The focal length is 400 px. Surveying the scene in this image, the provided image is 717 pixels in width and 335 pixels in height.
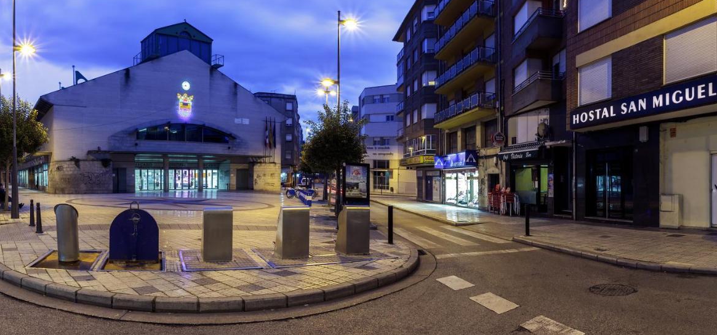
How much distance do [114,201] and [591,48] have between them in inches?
1020

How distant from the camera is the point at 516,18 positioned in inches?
808

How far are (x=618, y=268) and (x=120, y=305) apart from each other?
8.46 m

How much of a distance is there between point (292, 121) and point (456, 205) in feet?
173

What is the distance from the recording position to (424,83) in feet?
110

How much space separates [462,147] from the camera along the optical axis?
26.4 metres

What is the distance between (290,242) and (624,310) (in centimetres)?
542

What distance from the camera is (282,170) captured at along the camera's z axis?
76.3 m

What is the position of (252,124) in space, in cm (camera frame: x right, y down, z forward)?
(-1156, -470, 4410)

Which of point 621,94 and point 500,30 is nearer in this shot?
point 621,94

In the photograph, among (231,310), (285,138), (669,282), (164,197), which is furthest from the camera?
(285,138)

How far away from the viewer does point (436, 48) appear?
29414 millimetres

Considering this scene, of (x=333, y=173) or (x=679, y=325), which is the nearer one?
(x=679, y=325)

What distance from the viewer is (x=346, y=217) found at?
8419 millimetres

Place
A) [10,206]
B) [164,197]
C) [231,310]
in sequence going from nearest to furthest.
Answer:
[231,310], [10,206], [164,197]

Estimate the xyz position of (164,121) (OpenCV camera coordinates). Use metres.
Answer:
(-18.75, -4.47, 39.28)

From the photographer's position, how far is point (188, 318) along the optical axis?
479 centimetres

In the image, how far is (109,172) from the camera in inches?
1458

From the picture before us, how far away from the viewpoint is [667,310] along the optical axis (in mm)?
5042

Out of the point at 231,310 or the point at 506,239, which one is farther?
the point at 506,239

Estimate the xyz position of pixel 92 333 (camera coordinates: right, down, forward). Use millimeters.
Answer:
(-2797, 1746, 4279)

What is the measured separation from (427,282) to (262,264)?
294 cm

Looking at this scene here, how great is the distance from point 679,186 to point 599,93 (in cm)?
400
